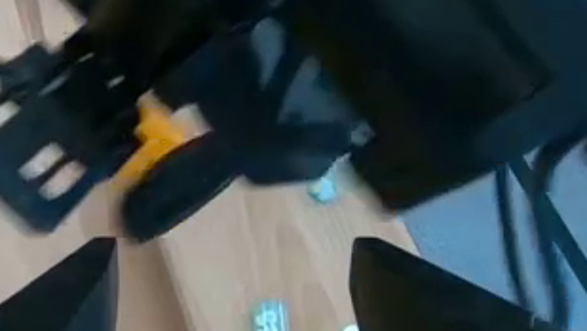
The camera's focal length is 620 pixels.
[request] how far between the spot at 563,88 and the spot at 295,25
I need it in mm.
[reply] 62 millimeters
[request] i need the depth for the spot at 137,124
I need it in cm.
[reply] 21.5 centimeters
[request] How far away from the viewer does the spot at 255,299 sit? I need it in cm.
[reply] 42.6 centimeters
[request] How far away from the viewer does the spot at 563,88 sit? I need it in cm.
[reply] 13.8 centimeters
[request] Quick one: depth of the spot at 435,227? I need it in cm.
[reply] 176.1 centimeters
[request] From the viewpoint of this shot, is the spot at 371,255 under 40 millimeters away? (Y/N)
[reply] N
